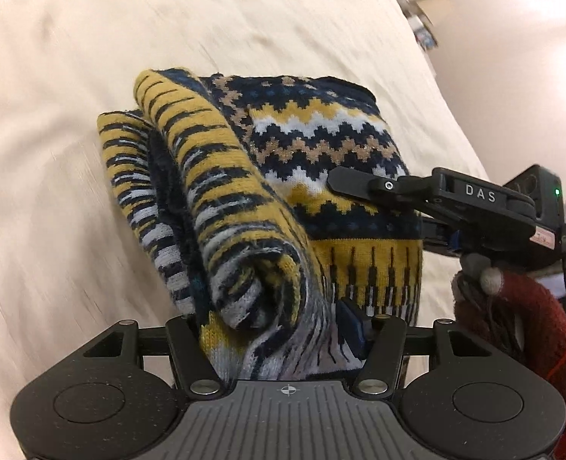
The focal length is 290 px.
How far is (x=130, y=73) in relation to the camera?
15.9cm

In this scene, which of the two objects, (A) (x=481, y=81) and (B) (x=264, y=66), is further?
(A) (x=481, y=81)

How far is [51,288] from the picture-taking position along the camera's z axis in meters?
0.109

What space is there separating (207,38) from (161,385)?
268 millimetres

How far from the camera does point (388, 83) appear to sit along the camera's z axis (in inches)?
19.40

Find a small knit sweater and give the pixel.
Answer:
(276, 197)

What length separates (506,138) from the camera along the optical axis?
1.336 m

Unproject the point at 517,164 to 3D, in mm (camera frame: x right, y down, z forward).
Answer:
(1473, -433, 1303)

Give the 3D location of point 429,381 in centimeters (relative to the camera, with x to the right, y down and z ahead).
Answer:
(3.6, 3.8, 5.7)

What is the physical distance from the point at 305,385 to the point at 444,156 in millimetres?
619

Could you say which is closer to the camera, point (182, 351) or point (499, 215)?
point (182, 351)

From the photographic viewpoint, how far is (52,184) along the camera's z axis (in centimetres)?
11.8

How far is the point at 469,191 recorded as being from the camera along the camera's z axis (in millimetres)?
124

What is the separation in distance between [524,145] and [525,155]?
72 millimetres

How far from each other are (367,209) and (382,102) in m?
0.370

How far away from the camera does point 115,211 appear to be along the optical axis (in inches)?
5.67

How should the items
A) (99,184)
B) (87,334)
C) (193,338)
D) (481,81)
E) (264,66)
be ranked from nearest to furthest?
1. (193,338)
2. (87,334)
3. (99,184)
4. (264,66)
5. (481,81)

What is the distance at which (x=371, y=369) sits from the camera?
66 millimetres

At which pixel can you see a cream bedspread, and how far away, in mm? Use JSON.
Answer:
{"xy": [81, 97], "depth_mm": 133}
